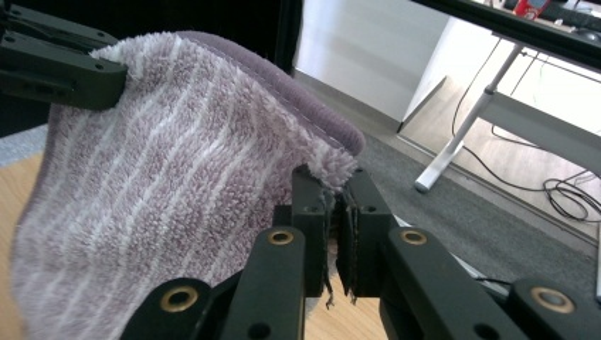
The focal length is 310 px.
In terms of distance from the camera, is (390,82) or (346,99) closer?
(390,82)

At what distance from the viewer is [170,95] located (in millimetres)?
133

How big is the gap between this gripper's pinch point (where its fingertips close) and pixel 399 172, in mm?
1418

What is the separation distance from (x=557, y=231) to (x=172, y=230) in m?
1.72

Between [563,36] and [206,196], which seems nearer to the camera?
[206,196]

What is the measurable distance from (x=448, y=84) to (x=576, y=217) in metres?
1.10

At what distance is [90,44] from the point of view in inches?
5.28

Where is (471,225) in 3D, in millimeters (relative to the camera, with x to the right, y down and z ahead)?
(727, 233, 1293)

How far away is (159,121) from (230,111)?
3.9 centimetres

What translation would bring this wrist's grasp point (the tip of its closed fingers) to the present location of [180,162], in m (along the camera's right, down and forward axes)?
(-0.059, -0.012, 0.018)

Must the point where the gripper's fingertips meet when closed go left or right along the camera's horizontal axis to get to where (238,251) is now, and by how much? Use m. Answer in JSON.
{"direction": "left", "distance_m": 0.033}

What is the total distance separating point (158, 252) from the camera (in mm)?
135

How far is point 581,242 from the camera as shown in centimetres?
132.0

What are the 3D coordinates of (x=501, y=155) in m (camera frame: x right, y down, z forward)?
(1.100, -0.086, 1.665)

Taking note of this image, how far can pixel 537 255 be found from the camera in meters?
1.24

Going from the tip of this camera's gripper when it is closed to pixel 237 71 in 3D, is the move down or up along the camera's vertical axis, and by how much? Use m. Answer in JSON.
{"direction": "up", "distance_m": 0.048}

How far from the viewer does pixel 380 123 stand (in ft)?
5.51

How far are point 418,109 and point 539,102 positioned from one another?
1.860ft

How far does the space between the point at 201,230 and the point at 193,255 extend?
0.01 meters

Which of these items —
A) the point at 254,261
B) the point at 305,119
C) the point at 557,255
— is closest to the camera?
the point at 254,261

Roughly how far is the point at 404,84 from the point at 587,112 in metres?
0.98

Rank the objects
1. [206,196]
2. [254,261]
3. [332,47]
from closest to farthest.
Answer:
1. [254,261]
2. [206,196]
3. [332,47]

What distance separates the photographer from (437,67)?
1.55m

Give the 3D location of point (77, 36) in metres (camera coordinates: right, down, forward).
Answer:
(-0.095, -0.058, 0.131)

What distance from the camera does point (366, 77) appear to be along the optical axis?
160.0 cm

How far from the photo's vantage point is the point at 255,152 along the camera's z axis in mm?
108

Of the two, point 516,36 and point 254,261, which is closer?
point 254,261
